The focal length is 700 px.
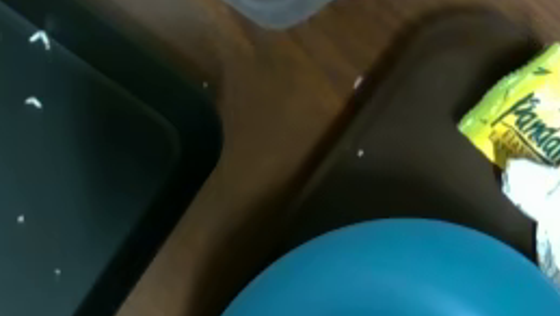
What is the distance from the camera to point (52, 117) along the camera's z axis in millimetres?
312

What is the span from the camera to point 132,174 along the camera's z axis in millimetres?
322

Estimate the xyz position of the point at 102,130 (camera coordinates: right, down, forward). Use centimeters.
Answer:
(-8.2, -1.3, 31.9)

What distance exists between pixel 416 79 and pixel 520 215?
8.8cm

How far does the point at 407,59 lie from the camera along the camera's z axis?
0.374 m

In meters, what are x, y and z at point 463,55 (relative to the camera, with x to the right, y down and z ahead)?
(0.089, -0.050, 0.386)

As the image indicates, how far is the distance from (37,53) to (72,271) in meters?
0.102

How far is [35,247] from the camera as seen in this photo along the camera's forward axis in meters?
0.301

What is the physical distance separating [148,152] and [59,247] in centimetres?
6.1

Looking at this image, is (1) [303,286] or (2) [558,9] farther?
(2) [558,9]

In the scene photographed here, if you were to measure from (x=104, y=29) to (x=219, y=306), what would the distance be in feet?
0.458

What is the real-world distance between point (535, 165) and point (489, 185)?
0.077 ft

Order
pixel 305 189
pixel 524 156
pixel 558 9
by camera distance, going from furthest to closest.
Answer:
pixel 558 9 → pixel 524 156 → pixel 305 189

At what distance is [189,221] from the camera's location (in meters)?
0.329

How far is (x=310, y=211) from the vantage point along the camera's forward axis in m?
0.348

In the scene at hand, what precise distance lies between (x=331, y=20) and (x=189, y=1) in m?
0.072

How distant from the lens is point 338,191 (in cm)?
35.4

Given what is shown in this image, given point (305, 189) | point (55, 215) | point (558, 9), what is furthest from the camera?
point (558, 9)

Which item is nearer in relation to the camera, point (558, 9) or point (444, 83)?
point (444, 83)

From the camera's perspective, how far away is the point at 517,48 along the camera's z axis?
1.312ft

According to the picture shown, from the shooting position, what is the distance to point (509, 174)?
0.371 meters

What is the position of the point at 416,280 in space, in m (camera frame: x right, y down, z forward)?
(0.062, 0.058, 0.346)

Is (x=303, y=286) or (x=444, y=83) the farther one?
(x=444, y=83)
